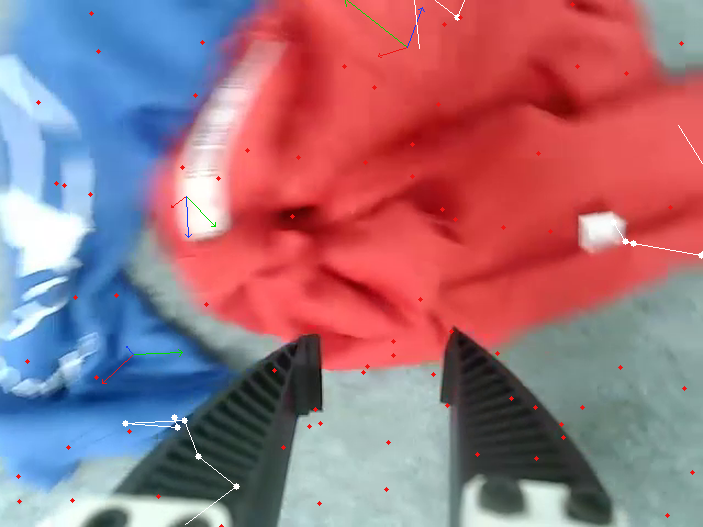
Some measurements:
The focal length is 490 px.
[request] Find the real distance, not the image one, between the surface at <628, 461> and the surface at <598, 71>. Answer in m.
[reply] The surface at <598, 71> lies at a distance from the surface at <628, 461> of about 0.181 m.
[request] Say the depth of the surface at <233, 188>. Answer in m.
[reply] The distance between the lens and the surface at <233, 188> is 0.199 m.
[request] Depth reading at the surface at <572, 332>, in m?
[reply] The picture puts the surface at <572, 332> at a depth of 0.239 m.
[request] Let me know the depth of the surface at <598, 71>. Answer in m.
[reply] The range from the camera to the surface at <598, 71> is 0.212 m.
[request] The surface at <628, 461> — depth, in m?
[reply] The estimated depth of the surface at <628, 461> from the camera is 0.239 m.
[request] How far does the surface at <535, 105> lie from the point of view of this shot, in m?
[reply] The camera's distance to the surface at <535, 105> comes out to 0.224 m.
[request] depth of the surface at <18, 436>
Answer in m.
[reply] From where the picture was taken, the surface at <18, 436> is about 0.251 m away.
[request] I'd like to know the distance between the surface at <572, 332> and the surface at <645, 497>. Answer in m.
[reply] The distance from the surface at <572, 332> to the surface at <645, 497> is 0.088 m.
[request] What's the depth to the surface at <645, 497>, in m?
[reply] The estimated depth of the surface at <645, 497> from the camera is 0.239 m.
